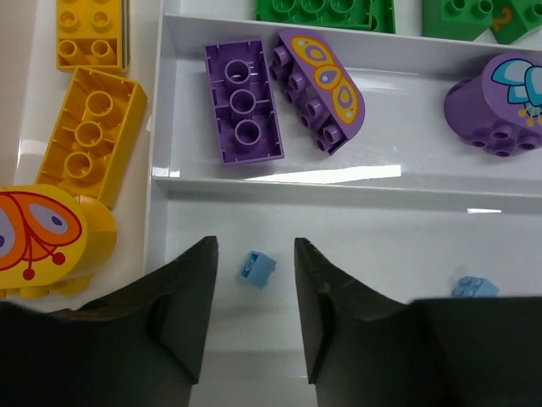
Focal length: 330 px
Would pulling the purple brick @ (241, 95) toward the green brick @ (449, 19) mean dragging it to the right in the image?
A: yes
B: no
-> A: yes
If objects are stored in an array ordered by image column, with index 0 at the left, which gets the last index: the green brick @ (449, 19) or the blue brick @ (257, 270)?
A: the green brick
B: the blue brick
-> A: the green brick
